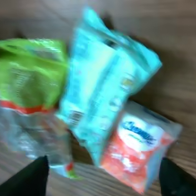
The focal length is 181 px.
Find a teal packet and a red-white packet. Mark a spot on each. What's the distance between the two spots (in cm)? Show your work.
Teal packet: at (105, 83), depth ≈ 13.9 cm
Red-white packet: at (141, 145), depth ≈ 14.5 cm
Difference across the image ≈ 5.7 cm
Depth difference = 14.5 − 13.9 = 0.6 cm
Straight-line distance = √(difference across the image² + depth difference²) = √(5.7² + 0.6²) = 5.7 cm
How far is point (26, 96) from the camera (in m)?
0.185
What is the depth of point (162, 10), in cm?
14.2
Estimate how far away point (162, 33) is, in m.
0.147
